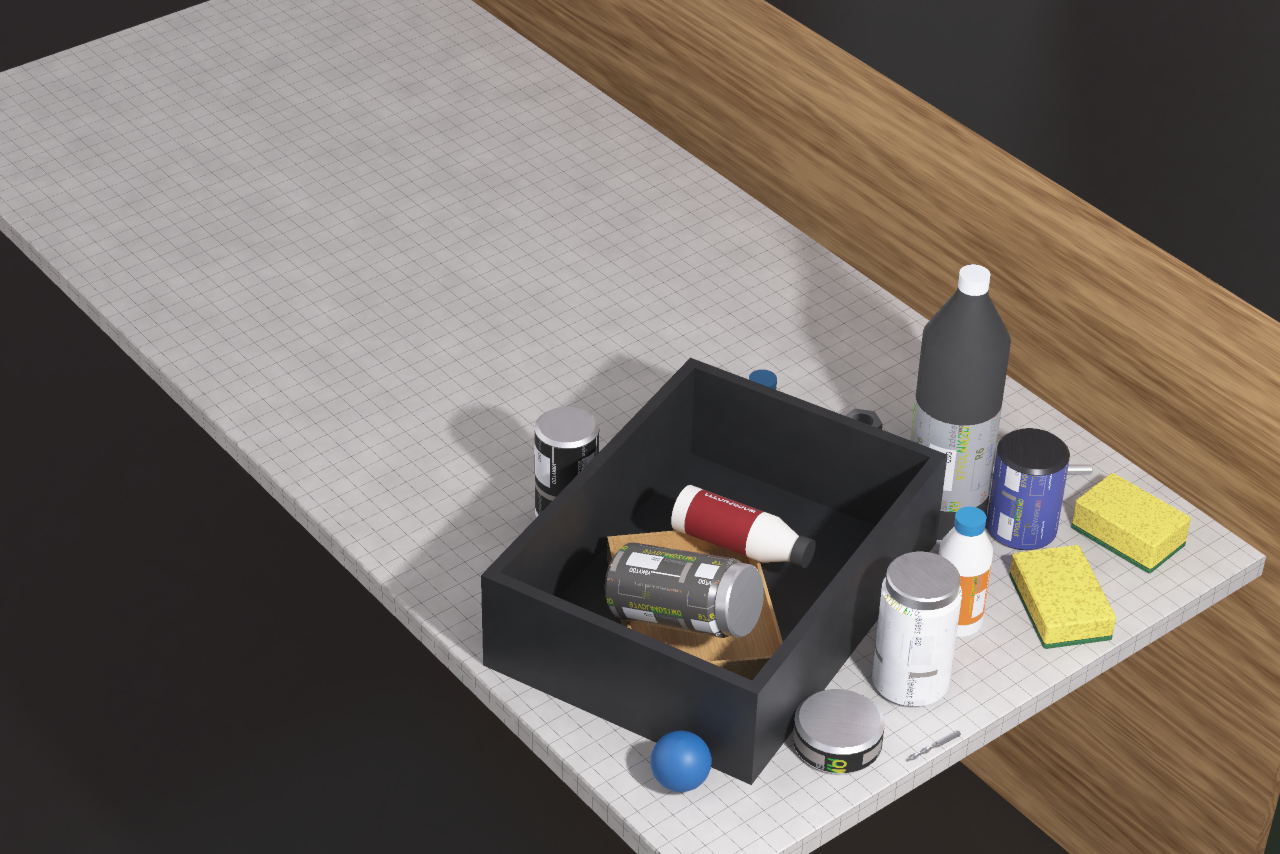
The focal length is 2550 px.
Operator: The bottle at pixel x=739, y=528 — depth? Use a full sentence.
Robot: The depth of the bottle at pixel x=739, y=528 is 2.54 m.
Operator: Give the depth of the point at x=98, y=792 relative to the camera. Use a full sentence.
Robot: The point at x=98, y=792 appears at a camera distance of 3.38 m.
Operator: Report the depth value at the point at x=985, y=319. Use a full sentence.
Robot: Looking through the camera, the point at x=985, y=319 is about 2.50 m away.
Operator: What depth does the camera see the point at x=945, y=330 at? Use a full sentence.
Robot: From the viewpoint of this photo, the point at x=945, y=330 is 2.51 m away.
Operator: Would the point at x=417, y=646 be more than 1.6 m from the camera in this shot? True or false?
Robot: True.
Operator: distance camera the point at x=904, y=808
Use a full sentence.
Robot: The point at x=904, y=808 sits 3.39 m from the camera.
